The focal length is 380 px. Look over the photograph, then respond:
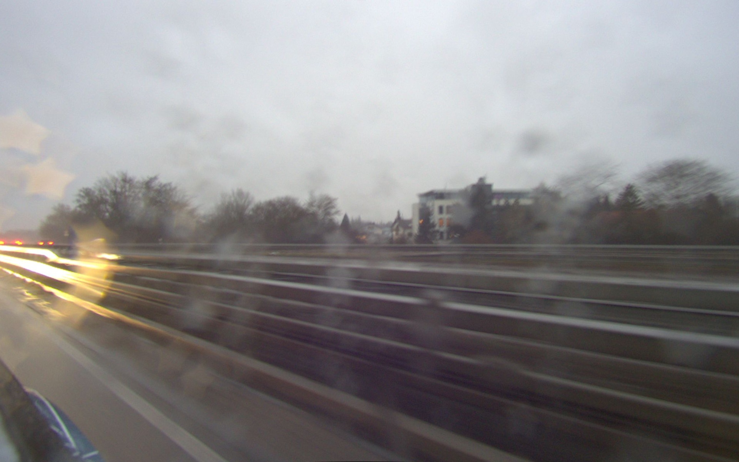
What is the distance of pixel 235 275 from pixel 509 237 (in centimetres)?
7898

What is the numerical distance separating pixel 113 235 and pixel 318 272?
66200 millimetres

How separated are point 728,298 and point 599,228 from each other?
102ft

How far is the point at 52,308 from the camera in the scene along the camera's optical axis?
27.5ft

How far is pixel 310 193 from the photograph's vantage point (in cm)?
6150

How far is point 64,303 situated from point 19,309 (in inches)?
32.3

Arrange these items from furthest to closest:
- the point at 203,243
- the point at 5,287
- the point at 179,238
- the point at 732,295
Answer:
the point at 179,238
the point at 203,243
the point at 5,287
the point at 732,295

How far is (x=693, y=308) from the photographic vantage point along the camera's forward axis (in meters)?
2.92

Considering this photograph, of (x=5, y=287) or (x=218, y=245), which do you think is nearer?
(x=5, y=287)

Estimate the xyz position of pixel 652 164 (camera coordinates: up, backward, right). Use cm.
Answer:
(586, -3556, 2672)

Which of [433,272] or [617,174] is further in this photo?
[617,174]

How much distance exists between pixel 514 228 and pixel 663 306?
80041 mm

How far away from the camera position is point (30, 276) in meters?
14.8

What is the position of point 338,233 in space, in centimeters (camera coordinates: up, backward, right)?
(-64, -6253, -406)

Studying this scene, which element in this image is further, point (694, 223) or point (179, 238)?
point (179, 238)

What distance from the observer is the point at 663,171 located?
34.9m

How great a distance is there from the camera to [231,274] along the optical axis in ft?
25.1

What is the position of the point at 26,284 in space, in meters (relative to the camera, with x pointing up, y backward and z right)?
(-1.81, -13.05, -11.46)

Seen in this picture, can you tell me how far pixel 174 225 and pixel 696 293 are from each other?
2013 inches

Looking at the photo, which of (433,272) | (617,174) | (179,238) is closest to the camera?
(433,272)

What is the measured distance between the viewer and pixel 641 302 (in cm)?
308

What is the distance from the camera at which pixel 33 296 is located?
10583mm

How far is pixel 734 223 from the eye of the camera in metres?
24.7
